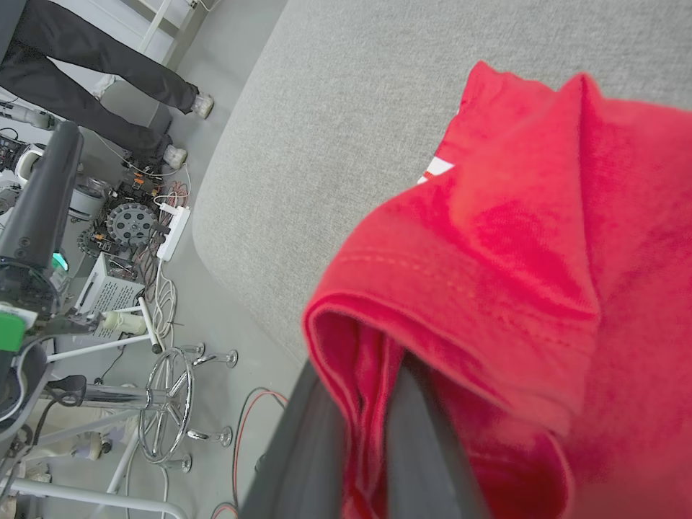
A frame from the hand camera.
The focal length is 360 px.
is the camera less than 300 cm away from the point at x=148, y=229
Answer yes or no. Yes.
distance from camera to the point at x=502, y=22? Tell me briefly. 19.8 cm from the camera.
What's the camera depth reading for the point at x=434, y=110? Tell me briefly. It's roughly 21.5 cm from the lens.
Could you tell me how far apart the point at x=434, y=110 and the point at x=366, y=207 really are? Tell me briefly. Approximately 7.3 cm.
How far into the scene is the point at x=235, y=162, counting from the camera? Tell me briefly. The point at x=235, y=162 sits about 41.2 cm away.
